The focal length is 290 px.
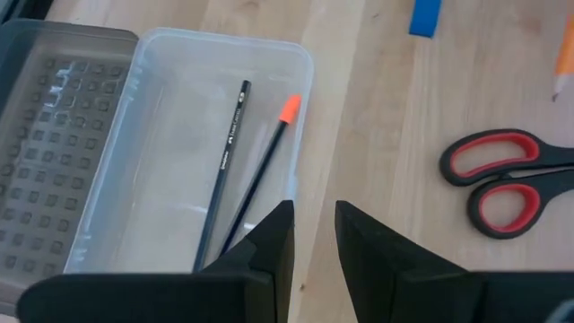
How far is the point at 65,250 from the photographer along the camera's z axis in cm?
21.6

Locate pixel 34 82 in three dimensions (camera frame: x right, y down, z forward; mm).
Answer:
(-222, -71, 251)

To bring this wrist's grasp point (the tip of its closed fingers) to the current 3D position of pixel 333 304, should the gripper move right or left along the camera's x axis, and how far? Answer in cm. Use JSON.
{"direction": "right", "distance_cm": 2.0}

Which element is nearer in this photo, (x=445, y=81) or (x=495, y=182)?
(x=495, y=182)

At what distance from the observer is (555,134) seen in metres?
0.211

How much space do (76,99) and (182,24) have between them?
0.366ft

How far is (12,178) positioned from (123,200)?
0.101 m

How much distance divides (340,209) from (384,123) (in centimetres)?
14.6

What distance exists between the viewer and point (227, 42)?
21.3cm

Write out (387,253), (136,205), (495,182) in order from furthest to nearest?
(136,205), (495,182), (387,253)

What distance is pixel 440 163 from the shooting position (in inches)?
8.20

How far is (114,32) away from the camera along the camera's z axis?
0.229m

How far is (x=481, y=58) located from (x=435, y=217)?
134mm

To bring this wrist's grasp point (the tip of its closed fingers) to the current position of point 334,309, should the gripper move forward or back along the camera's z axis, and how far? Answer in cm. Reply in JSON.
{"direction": "forward", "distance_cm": 8.8}

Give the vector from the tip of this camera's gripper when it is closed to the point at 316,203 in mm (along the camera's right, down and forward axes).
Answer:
(10, 10, 106)

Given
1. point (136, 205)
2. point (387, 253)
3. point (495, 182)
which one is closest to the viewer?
point (387, 253)

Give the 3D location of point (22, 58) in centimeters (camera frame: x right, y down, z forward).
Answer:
(-23.4, -9.3, 25.3)

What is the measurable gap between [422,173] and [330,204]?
7.2 centimetres

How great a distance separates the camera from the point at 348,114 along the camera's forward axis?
0.752 feet

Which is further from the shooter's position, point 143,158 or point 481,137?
point 143,158

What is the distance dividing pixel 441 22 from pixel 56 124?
334 millimetres

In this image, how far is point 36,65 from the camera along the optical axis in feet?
0.835

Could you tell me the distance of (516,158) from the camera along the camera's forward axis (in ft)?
0.663

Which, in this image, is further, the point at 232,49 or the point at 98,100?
the point at 98,100

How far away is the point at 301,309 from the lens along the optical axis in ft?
0.655

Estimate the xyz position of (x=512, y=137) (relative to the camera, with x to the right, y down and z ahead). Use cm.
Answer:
(16.0, -1.9, 20.7)

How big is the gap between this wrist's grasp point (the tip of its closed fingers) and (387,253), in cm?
4.5
